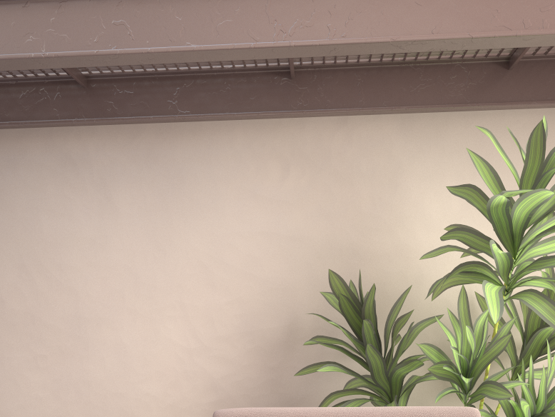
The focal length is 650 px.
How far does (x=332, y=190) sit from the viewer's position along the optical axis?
9.18 feet

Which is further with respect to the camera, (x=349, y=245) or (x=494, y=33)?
(x=349, y=245)

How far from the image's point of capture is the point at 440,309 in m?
2.70

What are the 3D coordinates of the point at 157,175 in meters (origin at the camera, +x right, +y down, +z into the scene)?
(-0.51, -0.13, 2.85)

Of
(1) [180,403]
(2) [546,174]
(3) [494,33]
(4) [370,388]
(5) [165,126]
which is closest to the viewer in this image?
(2) [546,174]

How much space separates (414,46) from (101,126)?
1390mm

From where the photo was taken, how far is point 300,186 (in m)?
2.81

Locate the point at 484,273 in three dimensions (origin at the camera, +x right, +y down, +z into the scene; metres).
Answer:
(0.68, 0.21, 2.14)

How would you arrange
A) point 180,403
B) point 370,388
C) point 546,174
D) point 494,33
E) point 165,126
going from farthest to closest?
1. point 165,126
2. point 180,403
3. point 370,388
4. point 494,33
5. point 546,174

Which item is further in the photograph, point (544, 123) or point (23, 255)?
point (23, 255)

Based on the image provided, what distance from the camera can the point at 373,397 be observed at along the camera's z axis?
8.01ft

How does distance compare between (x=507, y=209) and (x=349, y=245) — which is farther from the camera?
(x=349, y=245)

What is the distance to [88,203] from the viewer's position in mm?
2853

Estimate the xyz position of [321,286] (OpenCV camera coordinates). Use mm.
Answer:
(186, 326, 2742)

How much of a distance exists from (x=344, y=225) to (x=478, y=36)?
0.94 meters

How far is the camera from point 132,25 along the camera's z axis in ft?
7.20

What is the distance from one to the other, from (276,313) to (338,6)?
47.0 inches

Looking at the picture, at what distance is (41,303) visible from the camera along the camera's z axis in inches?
110

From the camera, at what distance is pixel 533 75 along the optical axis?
280cm

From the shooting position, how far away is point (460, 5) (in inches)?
84.2

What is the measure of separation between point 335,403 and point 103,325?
1062 millimetres

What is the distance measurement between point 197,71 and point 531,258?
154 centimetres

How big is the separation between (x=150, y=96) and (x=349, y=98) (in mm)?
830
